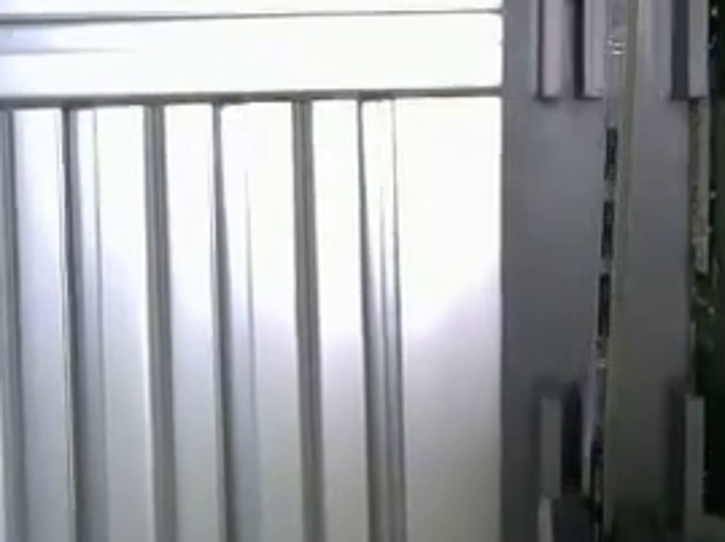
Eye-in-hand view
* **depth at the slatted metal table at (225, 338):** 30.2 centimeters
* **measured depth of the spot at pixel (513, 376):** 28.7 centimeters
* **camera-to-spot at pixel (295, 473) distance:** 30.5 centimeters
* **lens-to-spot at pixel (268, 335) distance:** 30.1 centimeters
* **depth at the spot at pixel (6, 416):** 30.8 centimeters
